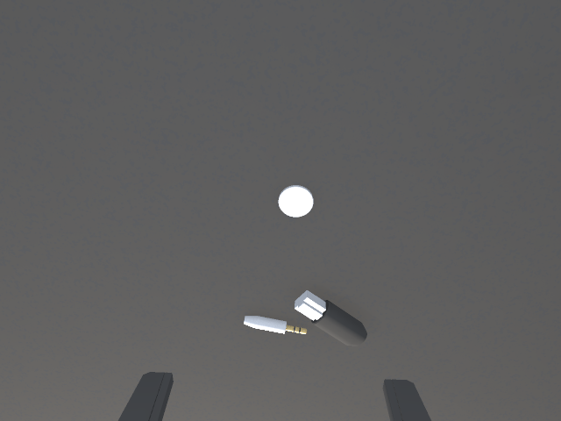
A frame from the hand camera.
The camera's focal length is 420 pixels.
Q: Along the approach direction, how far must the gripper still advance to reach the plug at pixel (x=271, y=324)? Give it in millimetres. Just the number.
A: 110
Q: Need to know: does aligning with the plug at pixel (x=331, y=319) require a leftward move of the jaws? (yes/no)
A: No
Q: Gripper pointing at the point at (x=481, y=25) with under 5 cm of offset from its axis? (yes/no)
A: No
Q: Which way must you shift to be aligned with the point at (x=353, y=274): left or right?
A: right
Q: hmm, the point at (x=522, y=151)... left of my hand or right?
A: right
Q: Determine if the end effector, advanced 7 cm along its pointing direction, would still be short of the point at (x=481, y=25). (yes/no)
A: Yes
